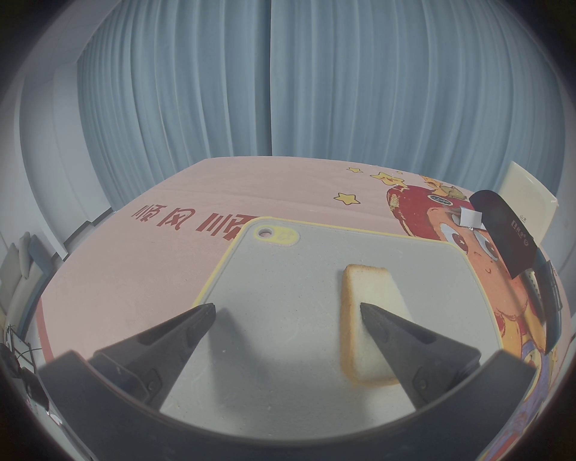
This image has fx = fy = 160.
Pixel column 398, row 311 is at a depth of 3.2 inches.
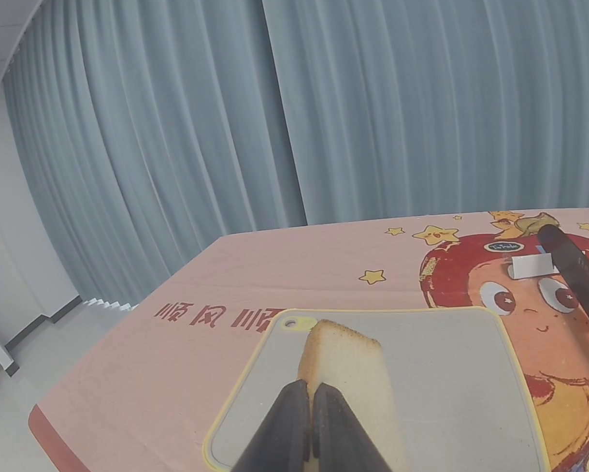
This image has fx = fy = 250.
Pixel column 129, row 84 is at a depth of 45.0 inches.
